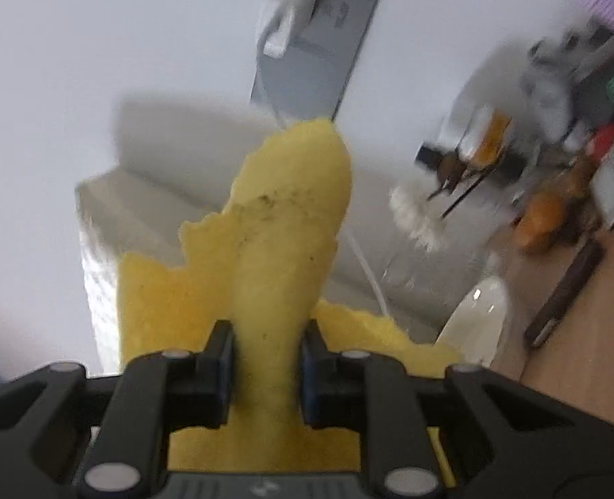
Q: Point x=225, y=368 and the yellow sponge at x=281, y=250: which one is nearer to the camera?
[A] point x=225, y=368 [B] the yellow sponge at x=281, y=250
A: A
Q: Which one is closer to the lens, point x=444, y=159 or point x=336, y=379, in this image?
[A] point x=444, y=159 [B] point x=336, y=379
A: B
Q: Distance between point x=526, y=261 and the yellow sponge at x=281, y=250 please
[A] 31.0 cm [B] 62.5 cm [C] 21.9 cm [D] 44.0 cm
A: A
